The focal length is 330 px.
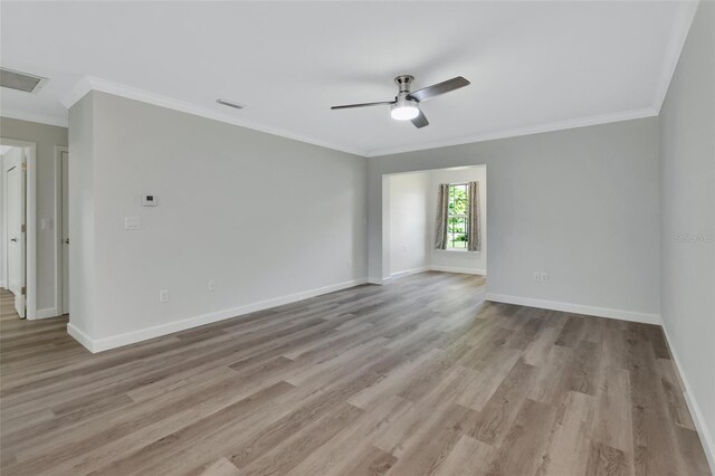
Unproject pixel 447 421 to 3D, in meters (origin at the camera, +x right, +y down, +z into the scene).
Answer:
(0.55, 1.12, 2.04)

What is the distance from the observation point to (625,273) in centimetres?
411

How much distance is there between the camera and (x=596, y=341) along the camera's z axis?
11.1 ft

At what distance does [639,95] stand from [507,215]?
2001 millimetres

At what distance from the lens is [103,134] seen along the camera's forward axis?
3152 mm

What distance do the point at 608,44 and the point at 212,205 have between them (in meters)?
4.04

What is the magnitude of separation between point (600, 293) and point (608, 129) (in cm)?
206

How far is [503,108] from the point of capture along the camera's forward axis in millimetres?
3900

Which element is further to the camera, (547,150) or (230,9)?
(547,150)

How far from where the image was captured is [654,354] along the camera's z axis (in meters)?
3.03

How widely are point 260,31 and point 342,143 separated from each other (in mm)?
3374

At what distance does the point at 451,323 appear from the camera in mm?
4023

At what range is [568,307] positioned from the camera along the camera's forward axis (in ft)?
14.7

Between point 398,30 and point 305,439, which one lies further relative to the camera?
point 398,30

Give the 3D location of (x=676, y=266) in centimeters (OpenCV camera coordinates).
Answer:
(267, 24, 280)

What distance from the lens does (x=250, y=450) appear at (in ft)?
5.86

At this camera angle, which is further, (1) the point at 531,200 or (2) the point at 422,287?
(2) the point at 422,287

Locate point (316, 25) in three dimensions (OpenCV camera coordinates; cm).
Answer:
(-27, -143, 225)

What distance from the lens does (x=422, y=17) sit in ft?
7.09

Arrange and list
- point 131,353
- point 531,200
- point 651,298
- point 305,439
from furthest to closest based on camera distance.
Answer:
point 531,200 > point 651,298 > point 131,353 > point 305,439

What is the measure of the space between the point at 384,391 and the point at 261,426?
2.85 ft

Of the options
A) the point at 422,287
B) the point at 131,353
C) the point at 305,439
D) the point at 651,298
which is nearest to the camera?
the point at 305,439

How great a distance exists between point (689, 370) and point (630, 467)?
1.09m
